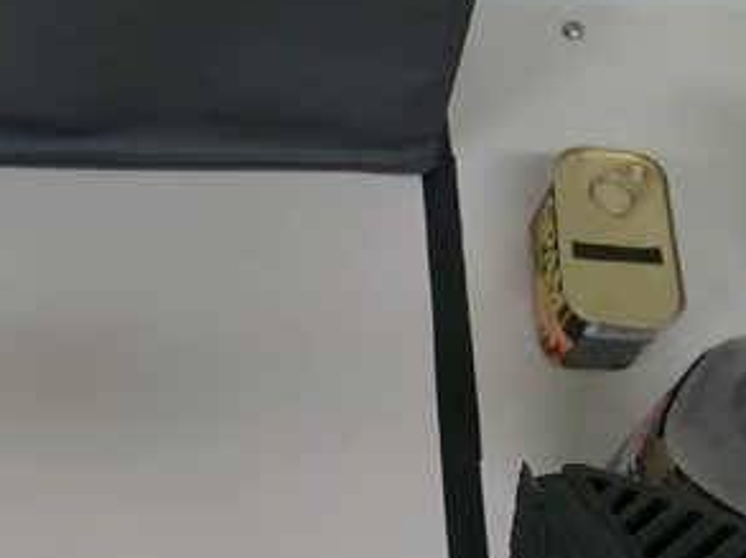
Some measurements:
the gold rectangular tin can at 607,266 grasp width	6.4 cm
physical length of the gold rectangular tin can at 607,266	10.8 cm
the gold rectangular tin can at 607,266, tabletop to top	4.6 cm
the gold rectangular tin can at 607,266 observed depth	46.7 cm
